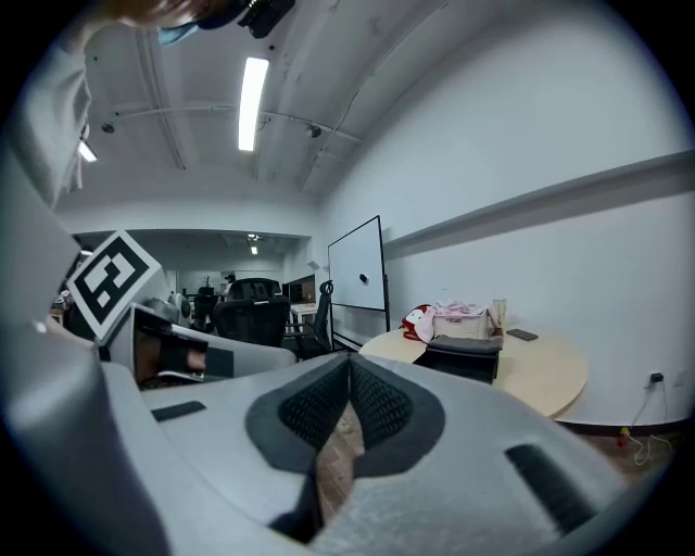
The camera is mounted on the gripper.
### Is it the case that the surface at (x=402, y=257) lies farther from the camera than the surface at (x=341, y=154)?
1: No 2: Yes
1

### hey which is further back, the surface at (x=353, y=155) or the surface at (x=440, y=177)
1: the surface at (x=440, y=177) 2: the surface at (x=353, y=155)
2

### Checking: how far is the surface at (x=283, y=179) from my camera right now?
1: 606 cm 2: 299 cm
2

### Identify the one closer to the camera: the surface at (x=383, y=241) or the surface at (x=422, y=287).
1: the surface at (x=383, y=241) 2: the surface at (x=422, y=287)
2

